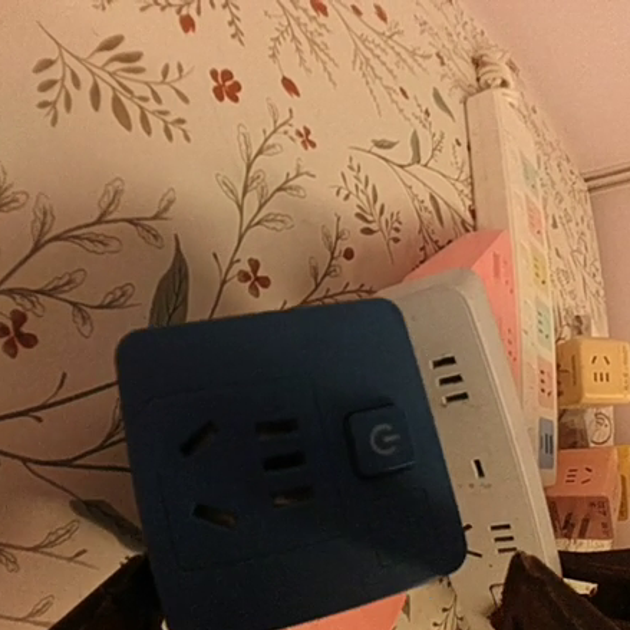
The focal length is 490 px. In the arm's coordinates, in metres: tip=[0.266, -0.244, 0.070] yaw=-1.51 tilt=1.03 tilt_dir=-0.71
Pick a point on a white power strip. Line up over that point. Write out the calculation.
White power strip: at (462, 362)
Going straight down, the gripper lands at: (334, 585)
Offset right in the image ≈ 0.055 m
Offset up in the image ≈ 0.055 m
Image right, in the arm's axes = (cos(yaw), sin(yaw)) = (cos(-1.51), sin(-1.51)) = (0.061, -0.998)
Image up, in the arm's axes = (-sin(yaw), cos(yaw)) = (0.998, 0.061)
Move = offset right * image right + offset up * image up = 0.055 * (0.061, -0.998) + 0.055 * (0.998, 0.061) = (0.058, -0.052) m
Target = tip + move = (0.266, -0.244) + (0.058, -0.052) = (0.324, -0.296) m
Distance to move = sqrt(0.058^2 + (-0.052)^2) = 0.078 m
Already lined up (within 0.02 m)? 0.078 >= 0.02, so no
